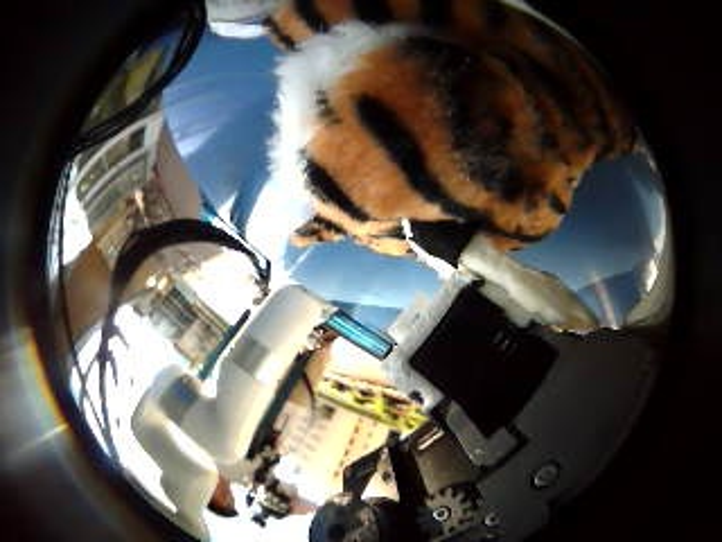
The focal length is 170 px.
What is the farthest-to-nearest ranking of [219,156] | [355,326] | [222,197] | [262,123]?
[355,326], [222,197], [219,156], [262,123]

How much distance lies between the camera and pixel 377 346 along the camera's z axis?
370 millimetres

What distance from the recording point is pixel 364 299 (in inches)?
7.07

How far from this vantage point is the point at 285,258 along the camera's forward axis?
187 mm

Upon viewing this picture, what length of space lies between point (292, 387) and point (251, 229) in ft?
2.47

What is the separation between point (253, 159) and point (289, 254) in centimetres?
9.9

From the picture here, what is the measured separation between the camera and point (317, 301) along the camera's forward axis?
28.2 centimetres

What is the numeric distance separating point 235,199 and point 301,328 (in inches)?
7.96

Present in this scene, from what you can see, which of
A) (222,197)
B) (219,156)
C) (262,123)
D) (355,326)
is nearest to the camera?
(262,123)

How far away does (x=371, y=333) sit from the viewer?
1.097ft

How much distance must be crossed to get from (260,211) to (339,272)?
0.10 metres

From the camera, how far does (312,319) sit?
0.902 feet

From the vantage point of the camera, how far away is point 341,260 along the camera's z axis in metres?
0.15

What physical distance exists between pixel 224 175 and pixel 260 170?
0.203 ft

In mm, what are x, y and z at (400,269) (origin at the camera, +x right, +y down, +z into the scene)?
(32, 2, 131)

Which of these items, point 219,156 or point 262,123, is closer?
point 262,123

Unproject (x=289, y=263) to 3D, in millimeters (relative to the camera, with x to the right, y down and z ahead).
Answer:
(-80, -4, 189)

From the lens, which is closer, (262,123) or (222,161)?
(262,123)

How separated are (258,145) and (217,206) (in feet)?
0.43

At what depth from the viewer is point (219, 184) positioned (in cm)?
14.3

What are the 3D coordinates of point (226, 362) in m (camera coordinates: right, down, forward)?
(-0.184, 0.133, 0.180)

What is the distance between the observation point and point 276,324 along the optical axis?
23.1 centimetres
